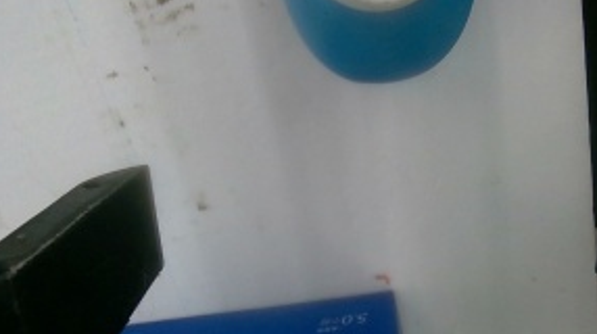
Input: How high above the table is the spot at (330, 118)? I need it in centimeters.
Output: 0.0
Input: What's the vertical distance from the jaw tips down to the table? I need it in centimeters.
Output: 17.8
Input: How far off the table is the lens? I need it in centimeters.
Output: 28.4
